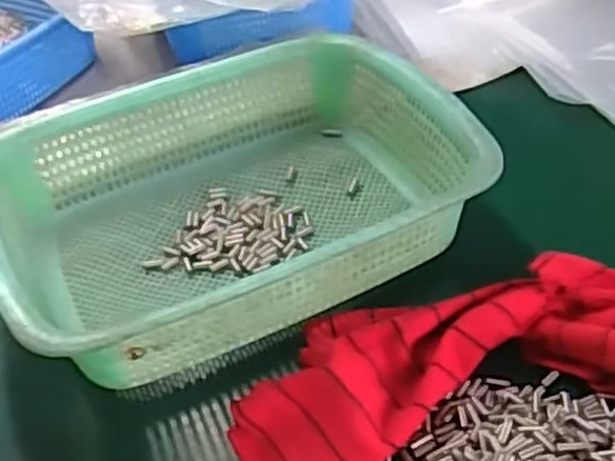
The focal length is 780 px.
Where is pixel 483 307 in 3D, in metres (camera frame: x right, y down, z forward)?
(0.100, 0.044, 0.432)

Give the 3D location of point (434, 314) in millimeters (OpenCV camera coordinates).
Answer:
(72, 47, 435)

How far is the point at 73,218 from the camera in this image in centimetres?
55.6

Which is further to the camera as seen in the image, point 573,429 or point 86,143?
point 86,143

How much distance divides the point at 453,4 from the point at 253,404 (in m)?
0.475

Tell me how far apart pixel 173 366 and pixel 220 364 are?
41mm

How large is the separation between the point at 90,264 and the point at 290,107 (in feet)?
0.628

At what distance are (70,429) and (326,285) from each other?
0.163 meters

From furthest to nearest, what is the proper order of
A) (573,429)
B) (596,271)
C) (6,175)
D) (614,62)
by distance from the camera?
(614,62), (6,175), (596,271), (573,429)

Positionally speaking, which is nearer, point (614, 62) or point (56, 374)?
point (56, 374)

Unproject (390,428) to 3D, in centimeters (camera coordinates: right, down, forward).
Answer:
(4.3, 10.2, 39.8)

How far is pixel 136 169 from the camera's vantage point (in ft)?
1.874

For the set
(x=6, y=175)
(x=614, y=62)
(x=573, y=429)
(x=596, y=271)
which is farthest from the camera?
(x=614, y=62)

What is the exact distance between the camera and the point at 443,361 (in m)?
0.417

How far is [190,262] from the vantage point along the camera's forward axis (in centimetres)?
52.9

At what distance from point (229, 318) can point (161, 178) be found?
18.6cm

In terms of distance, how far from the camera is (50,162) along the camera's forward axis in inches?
21.35

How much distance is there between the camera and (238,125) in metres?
0.592

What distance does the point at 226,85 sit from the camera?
1.894ft

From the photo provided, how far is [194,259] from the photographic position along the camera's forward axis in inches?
20.81

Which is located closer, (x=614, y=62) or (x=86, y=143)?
(x=86, y=143)

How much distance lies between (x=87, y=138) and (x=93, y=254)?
82 millimetres

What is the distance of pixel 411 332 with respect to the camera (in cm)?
43.0
